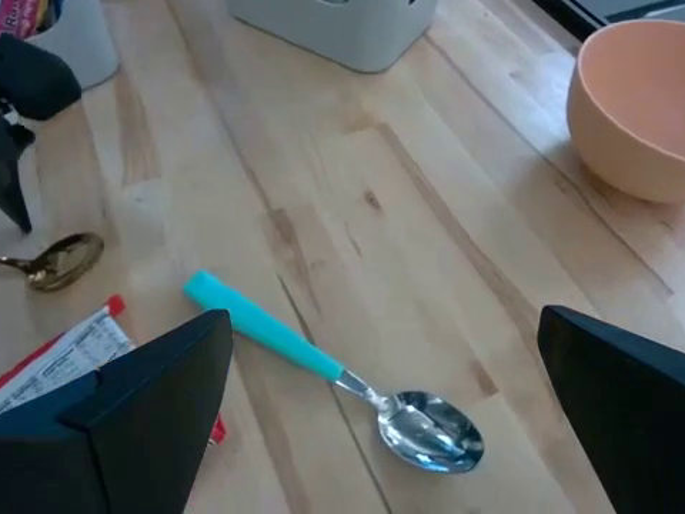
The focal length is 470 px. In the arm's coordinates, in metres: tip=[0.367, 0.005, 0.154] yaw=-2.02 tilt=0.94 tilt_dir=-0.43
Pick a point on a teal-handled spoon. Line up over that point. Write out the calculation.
Teal-handled spoon: pixel (326, 363)
Going straight down, the gripper lands at: (381, 459)
Gap right in the image ≈ -0.029 m
Gap up in the image ≈ 0.047 m
Image right, in the arm's axes = (cos(yaw), sin(yaw)) = (cos(-2.02), sin(-2.02)) = (-0.434, -0.901)
Image up, in the arm's axes = (-sin(yaw), cos(yaw)) = (0.901, -0.434)
Move = gap right × image right + gap up × image up = -0.029 × (-0.434, -0.901) + 0.047 × (0.901, -0.434) = (0.055, 0.006) m
New position = tip + move = (0.367, 0.005) + (0.055, 0.006) = (0.422, 0.011) m
Length of the move = √(0.055² + 0.006²) = 0.055 m
Lined up before the move (within 0.02 m)? 0.055 ≥ 0.02, so no
